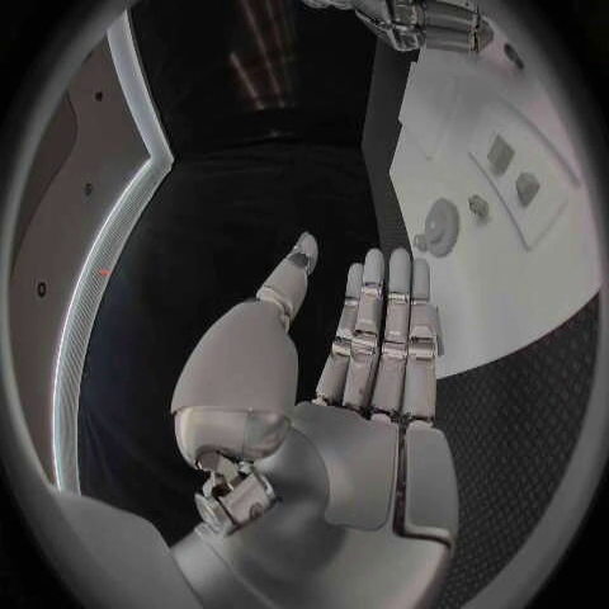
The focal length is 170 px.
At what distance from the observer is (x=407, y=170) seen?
0.222 metres

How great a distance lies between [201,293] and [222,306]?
0.160m

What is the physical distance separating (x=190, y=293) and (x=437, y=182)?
3.420 feet

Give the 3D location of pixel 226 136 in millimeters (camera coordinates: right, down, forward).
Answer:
(-639, -1082, 1049)

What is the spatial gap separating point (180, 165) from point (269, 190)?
1117 mm

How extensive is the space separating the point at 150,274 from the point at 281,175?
40.24 inches

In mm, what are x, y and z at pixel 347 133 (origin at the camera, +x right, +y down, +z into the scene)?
(273, -941, 951)

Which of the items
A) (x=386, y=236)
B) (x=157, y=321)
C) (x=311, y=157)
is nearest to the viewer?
(x=386, y=236)

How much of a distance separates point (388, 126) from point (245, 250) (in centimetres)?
78.4

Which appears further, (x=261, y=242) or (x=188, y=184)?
(x=188, y=184)

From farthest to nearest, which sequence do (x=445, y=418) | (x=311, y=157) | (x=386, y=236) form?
(x=311, y=157), (x=386, y=236), (x=445, y=418)

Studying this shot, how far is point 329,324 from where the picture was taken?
0.747 meters

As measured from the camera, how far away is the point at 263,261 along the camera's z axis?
84.2cm

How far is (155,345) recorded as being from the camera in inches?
29.76

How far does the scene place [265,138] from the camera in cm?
107.2

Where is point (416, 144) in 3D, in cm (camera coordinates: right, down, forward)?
(16.0, -19.0, 18.2)

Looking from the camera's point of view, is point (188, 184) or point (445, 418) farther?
point (188, 184)

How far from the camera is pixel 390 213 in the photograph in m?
0.321

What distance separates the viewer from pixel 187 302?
0.819m

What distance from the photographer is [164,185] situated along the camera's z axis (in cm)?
114.1

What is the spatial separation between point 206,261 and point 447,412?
107.1 cm

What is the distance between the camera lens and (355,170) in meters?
0.974

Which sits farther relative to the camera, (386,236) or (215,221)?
(215,221)
